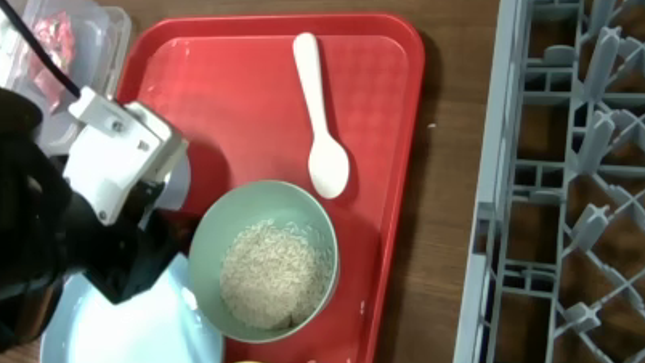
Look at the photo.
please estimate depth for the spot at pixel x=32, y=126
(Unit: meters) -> It's roughly 0.263 meters from the lens.
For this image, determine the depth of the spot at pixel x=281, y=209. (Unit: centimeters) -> About 40.9 centimeters from the camera.
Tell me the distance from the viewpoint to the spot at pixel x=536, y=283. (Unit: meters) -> It's 0.343 meters away.
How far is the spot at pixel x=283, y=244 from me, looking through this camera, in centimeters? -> 40.8 centimeters from the camera.
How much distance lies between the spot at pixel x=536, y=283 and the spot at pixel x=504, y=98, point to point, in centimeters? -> I'd say 12.9 centimeters.
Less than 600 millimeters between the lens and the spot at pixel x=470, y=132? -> yes
